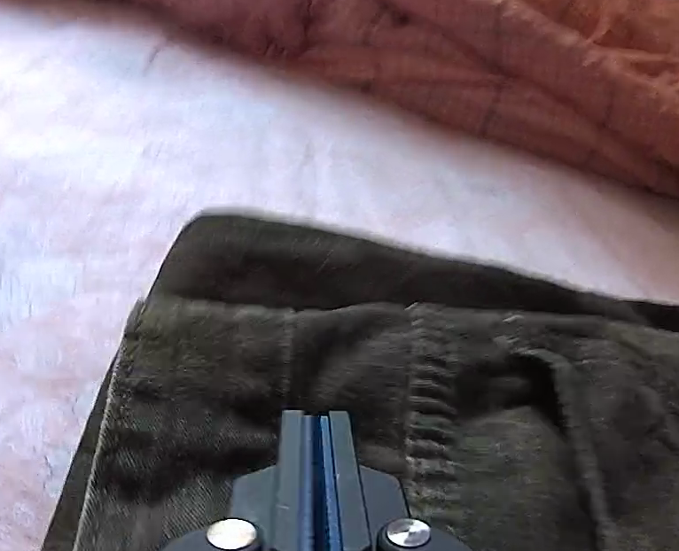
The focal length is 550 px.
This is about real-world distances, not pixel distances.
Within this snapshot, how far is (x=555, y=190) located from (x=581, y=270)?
0.120 m

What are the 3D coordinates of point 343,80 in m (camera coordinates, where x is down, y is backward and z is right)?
(-0.184, -0.491, 0.005)

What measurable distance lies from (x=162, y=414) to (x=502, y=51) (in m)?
0.458

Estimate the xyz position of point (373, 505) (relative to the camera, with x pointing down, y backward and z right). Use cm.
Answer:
(3.9, -8.8, 0.6)

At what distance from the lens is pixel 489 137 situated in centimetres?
47.6

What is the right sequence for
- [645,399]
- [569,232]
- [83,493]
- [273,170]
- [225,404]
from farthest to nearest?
[569,232] → [273,170] → [645,399] → [225,404] → [83,493]

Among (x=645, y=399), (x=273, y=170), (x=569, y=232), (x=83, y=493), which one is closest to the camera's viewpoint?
(x=83, y=493)

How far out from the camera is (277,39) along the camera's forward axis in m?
0.499

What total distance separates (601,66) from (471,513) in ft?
1.571

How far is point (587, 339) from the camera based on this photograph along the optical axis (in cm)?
17.1

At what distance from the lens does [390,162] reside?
0.373 metres

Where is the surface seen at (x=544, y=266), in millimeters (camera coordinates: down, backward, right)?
(-6, -317, 126)

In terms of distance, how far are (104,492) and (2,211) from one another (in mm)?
174

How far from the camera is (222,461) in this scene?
0.404ft

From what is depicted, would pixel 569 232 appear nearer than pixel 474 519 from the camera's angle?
No

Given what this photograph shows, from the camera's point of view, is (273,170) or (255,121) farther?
(255,121)

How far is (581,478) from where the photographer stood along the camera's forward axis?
130 mm

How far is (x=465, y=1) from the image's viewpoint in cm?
45.0

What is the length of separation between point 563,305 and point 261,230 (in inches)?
5.06

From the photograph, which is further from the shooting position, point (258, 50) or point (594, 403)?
point (258, 50)

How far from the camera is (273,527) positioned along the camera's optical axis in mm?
78

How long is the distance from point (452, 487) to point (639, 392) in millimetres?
79

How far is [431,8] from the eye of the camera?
0.461 m
